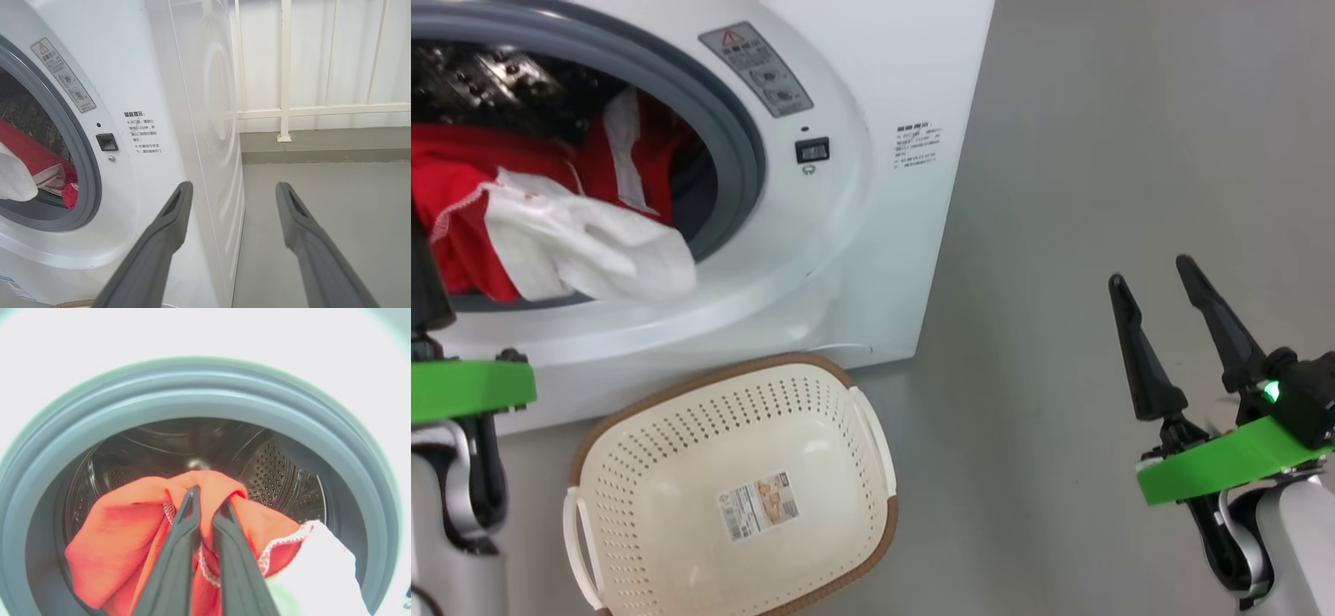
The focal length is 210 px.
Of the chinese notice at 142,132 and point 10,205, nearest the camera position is the chinese notice at 142,132.
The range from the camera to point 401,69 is 95 centimetres.
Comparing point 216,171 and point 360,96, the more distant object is point 360,96.
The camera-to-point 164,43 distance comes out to 21 centimetres.
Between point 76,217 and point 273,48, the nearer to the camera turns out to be point 76,217.
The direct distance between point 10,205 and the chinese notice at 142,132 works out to 38 centimetres.
